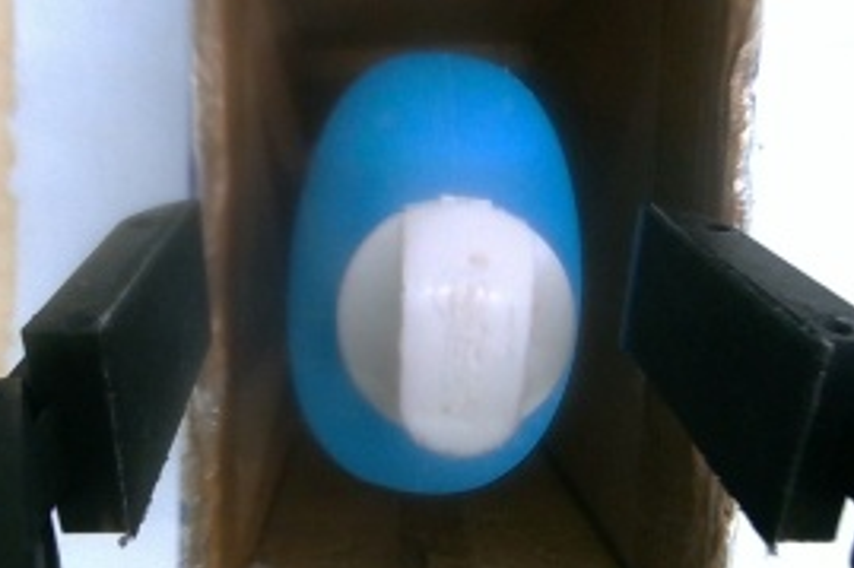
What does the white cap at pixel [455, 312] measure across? 3.2 cm
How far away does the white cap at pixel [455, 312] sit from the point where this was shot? 8.7 cm
